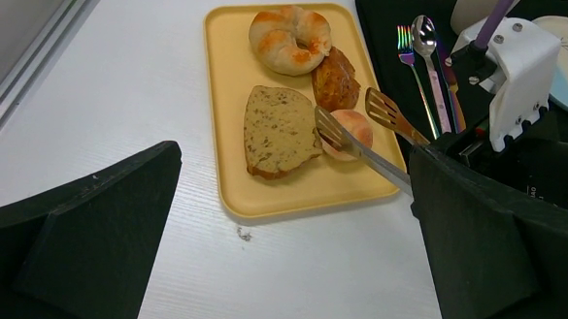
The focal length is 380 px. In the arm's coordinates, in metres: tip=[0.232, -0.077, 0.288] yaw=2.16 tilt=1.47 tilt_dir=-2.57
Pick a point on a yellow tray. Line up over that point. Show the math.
Yellow tray: at (324, 182)
Going straight down, the gripper lands at: (254, 274)
Gap right in the picture ≈ 0.072 m
Gap up in the picture ≈ 0.101 m
Picture right, in the arm's axes = (cos(yaw), sin(yaw)) = (cos(2.16), sin(2.16)) = (-0.556, 0.831)
Picture up, in the arm's axes = (-sin(yaw), cos(yaw)) = (-0.831, -0.556)
Move = gap right × picture right + gap up × picture up = 0.072 × (-0.556, 0.831) + 0.101 × (-0.831, -0.556) = (-0.124, 0.004) m
Goal = tip + move = (0.232, -0.077) + (-0.124, 0.004) = (0.108, -0.073) m
Distance to move = √((-0.124)² + 0.004²) = 0.124 m
Already lined up (within 0.02 m)? 0.124 ≥ 0.02, so no
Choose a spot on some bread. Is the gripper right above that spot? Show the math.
Bread: at (282, 137)
Going straight down, the gripper lands at: (254, 274)
Gap right in the picture ≈ 0.019 m
Gap up in the picture ≈ 0.141 m
Picture right, in the arm's axes = (cos(yaw), sin(yaw)) = (cos(2.16), sin(2.16)) = (-0.556, 0.831)
Picture up, in the arm's axes = (-sin(yaw), cos(yaw)) = (-0.831, -0.556)
Move = gap right × picture right + gap up × picture up = 0.019 × (-0.556, 0.831) + 0.141 × (-0.831, -0.556) = (-0.128, -0.063) m
Goal = tip + move = (0.232, -0.077) + (-0.128, -0.063) = (0.104, -0.140) m
Distance to move = √((-0.128)² + (-0.063)²) = 0.143 m
Lined up (within 0.02 m)? 0.143 ≥ 0.02, so no
